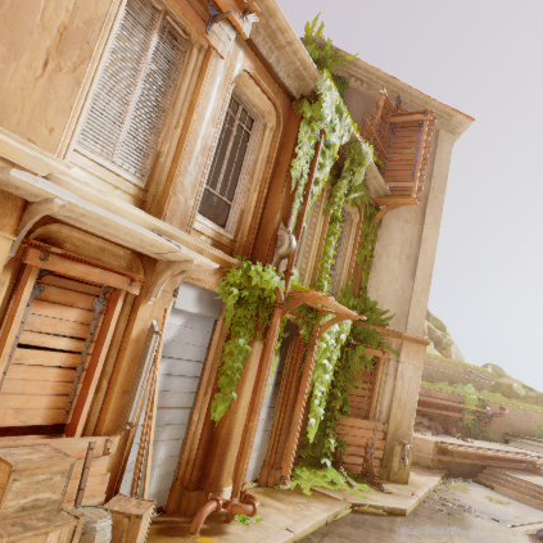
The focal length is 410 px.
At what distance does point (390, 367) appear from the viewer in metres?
12.9

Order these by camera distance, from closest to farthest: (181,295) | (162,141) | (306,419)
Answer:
(162,141), (181,295), (306,419)

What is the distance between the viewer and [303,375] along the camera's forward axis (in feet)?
34.1

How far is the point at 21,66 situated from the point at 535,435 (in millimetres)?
25377

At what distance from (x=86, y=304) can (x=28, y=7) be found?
338 cm

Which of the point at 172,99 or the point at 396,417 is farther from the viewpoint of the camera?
the point at 396,417

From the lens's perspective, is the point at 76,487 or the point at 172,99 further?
the point at 172,99

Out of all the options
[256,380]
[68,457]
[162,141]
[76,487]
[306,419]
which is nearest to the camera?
[68,457]

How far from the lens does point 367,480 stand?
11.7 m

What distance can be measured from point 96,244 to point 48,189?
1481mm

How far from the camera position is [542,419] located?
20.7 m

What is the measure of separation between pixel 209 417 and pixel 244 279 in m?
2.64

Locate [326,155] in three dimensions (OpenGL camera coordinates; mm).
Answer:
(1300, 2621, -9279)

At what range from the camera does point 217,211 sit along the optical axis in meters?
8.13

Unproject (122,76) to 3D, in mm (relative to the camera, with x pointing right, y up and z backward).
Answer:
(-2044, 2736, -6070)

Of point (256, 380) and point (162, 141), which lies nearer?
point (162, 141)

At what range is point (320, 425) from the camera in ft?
38.0

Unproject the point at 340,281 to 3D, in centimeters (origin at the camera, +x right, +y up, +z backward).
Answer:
(221, -32, -1257)

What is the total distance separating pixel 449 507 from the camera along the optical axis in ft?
36.9

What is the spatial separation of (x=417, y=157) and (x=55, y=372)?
11719mm

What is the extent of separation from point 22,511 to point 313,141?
7.79 m

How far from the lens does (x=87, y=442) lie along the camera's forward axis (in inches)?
223

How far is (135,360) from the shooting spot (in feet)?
20.5
